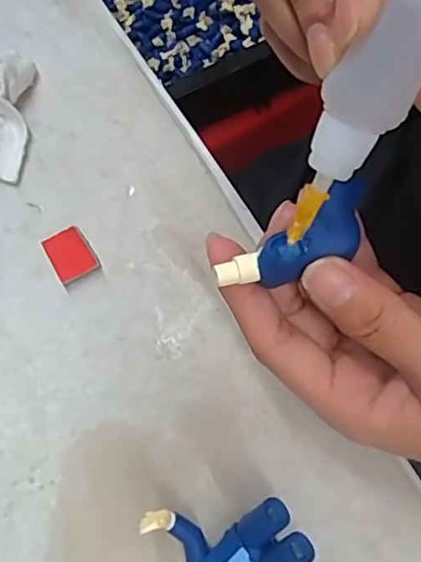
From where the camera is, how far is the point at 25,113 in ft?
0.949

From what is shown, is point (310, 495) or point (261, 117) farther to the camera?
point (261, 117)

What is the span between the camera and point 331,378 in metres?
0.198

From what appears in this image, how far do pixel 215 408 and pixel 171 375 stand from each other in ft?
0.072

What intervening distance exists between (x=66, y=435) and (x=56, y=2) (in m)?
0.223

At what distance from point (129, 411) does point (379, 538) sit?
0.338 ft

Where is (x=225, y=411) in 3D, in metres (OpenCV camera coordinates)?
(0.006, 0.052, 0.239)

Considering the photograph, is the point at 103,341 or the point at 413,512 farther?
the point at 103,341

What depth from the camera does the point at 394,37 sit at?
143mm

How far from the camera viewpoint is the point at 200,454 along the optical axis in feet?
0.771

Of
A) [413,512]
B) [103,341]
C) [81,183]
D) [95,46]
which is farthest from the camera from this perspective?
[95,46]

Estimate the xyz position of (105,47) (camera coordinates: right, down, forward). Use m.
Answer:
(-0.054, -0.120, 0.303)

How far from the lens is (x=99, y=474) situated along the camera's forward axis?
0.232 m

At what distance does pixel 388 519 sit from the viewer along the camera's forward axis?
222 mm

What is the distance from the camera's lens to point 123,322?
253 millimetres

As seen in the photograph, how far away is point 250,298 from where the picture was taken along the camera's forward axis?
0.197m

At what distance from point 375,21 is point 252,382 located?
0.474ft

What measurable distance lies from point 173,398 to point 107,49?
0.593ft

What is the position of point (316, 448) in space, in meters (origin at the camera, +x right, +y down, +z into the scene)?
(0.040, 0.064, 0.231)

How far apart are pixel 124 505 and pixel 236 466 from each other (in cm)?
4.5

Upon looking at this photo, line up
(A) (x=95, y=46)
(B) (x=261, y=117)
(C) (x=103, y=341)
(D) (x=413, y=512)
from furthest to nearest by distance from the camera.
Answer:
(B) (x=261, y=117)
(A) (x=95, y=46)
(C) (x=103, y=341)
(D) (x=413, y=512)

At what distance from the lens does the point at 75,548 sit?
8.79 inches

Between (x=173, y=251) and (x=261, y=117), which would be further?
(x=261, y=117)
